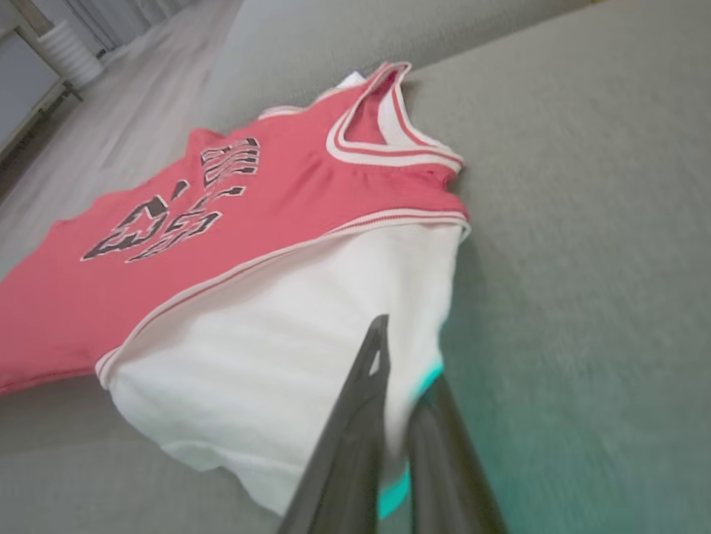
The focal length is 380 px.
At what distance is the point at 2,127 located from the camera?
6.916ft

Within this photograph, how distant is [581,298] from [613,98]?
0.140 m

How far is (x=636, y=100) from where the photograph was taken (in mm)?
201

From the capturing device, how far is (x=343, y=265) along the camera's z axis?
0.499 ft

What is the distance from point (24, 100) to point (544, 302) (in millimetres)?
3038

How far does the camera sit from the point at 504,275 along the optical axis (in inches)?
6.51

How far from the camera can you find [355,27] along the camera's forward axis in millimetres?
494

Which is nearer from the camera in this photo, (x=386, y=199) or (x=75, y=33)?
(x=386, y=199)

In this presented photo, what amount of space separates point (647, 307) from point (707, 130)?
0.360 feet

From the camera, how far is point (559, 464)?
11.8 centimetres

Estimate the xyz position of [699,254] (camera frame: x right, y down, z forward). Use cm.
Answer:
(13.9, -0.6, 13.8)

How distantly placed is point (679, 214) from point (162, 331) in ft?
0.743

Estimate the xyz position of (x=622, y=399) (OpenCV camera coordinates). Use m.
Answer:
(0.094, 0.047, 0.121)

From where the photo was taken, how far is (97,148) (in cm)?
188.5

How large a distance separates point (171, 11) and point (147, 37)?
348 mm

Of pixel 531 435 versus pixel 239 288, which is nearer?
pixel 531 435

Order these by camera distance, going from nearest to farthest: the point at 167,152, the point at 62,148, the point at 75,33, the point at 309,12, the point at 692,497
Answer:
1. the point at 692,497
2. the point at 309,12
3. the point at 167,152
4. the point at 62,148
5. the point at 75,33

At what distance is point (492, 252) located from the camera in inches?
6.87

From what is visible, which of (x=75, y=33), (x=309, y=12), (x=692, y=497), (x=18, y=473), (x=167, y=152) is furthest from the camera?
(x=75, y=33)

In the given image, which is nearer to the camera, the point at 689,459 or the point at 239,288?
the point at 689,459

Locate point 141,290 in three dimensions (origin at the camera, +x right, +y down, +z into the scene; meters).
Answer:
(-0.119, 0.013, 0.219)

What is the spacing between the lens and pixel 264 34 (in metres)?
0.595

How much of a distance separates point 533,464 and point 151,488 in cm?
17.0
